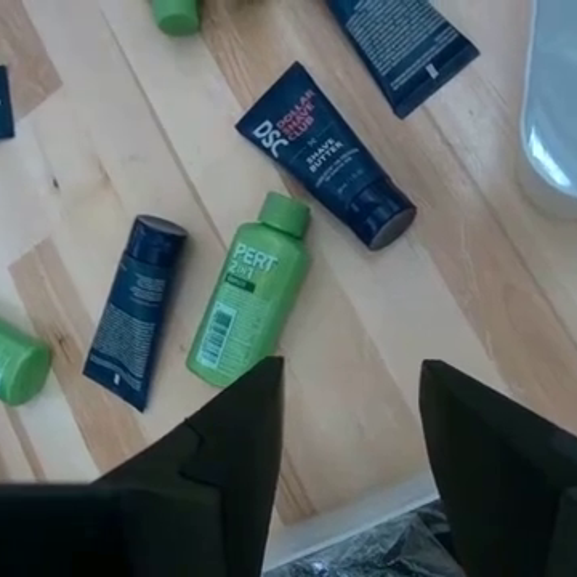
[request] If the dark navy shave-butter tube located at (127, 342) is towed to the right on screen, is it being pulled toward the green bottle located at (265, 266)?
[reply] yes
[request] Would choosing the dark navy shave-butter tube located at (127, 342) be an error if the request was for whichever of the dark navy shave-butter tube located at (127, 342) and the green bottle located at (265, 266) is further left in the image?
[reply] no
